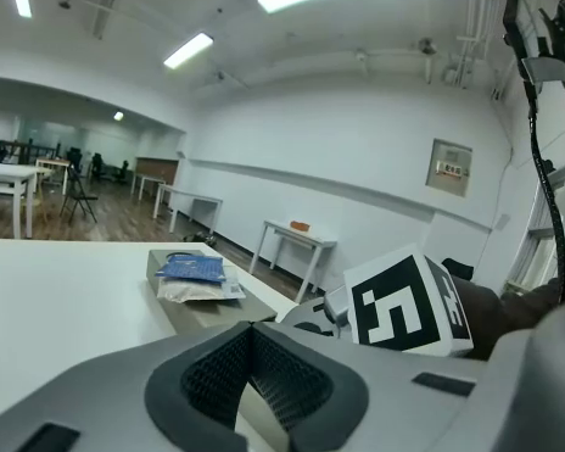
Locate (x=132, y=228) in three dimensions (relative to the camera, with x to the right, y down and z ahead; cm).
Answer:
(-229.6, 2.1, 226.6)

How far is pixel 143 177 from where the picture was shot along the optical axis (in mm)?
4280

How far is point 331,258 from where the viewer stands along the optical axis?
237.0 cm

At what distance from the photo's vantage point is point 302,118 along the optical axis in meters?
2.589

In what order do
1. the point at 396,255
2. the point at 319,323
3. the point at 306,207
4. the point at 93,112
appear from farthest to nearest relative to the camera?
the point at 93,112 > the point at 306,207 > the point at 319,323 > the point at 396,255

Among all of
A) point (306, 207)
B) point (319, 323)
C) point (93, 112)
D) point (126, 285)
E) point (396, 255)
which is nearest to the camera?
point (396, 255)

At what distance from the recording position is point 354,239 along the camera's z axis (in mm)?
2249

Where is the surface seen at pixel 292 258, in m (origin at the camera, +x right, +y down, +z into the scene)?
(0.154, 0.472, 2.647)

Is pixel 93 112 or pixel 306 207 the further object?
pixel 93 112

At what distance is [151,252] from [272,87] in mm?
3632

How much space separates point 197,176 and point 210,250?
3894 millimetres

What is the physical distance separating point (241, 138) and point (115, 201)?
10.799 ft

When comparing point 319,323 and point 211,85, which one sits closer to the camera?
point 319,323

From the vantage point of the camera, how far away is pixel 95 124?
3.511m

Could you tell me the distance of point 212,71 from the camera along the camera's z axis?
9.595 ft

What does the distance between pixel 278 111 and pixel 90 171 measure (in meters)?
6.031

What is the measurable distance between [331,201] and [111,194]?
210.97 inches

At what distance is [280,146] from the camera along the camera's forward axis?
2.759 m

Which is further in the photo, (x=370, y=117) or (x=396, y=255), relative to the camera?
(x=370, y=117)

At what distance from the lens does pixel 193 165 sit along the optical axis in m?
3.997

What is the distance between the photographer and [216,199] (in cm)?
323.3

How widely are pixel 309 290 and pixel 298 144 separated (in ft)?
6.742

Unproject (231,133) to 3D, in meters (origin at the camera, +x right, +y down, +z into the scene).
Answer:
(-0.935, -1.824, 3.300)
